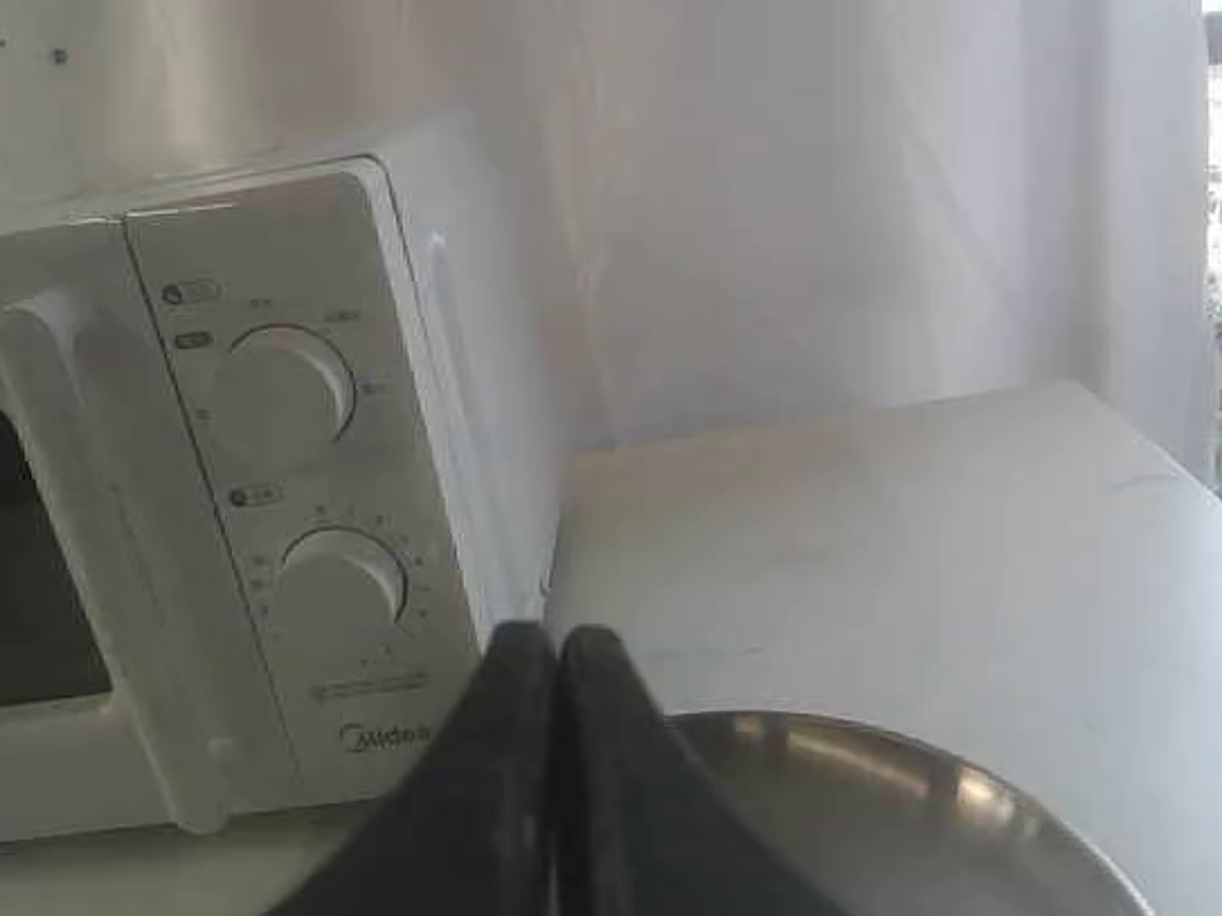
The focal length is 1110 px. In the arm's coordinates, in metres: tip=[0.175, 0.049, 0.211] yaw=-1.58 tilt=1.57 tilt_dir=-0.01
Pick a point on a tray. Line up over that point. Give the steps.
Tray: pixel (917, 845)
Where the gripper would land: below the picture
Offset right in the picture ≈ 0.079 m
Offset up in the picture ≈ 0.203 m
Picture right, in the arm's axes = (cos(yaw), sin(yaw)) = (cos(-1.58), sin(-1.58)) = (-0.009, -1.000)
Picture up, in the arm's axes = (-sin(yaw), cos(yaw)) = (1.000, -0.009)
Move = offset right · picture right + offset up · picture up = 0.079 · (-0.009, -1.000) + 0.203 · (1.000, -0.009) = (0.202, -0.081) m
Target = tip + move = (0.175, 0.049) + (0.202, -0.081) = (0.377, -0.032) m
Distance to move = √(0.202² + (-0.081)²) = 0.218 m
Lined up before moving (within 0.02 m)? 0.218 ≥ 0.02, so no
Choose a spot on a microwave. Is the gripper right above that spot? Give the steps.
Microwave: pixel (289, 487)
Where the gripper would land: below the picture
Offset right in the picture ≈ -0.106 m
Offset up in the picture ≈ 0.254 m
Picture right, in the arm's axes = (cos(yaw), sin(yaw)) = (cos(-1.58), sin(-1.58)) = (-0.009, -1.000)
Picture up, in the arm's axes = (-sin(yaw), cos(yaw)) = (1.000, -0.009)
Move = offset right · picture right + offset up · picture up = -0.106 · (-0.009, -1.000) + 0.254 · (1.000, -0.009) = (0.255, 0.104) m
Target = tip + move = (0.175, 0.049) + (0.255, 0.104) = (0.430, 0.153) m
Distance to move = √(0.255² + 0.104²) = 0.275 m
Lined up (within 0.02 m)? 0.275 ≥ 0.02, so no
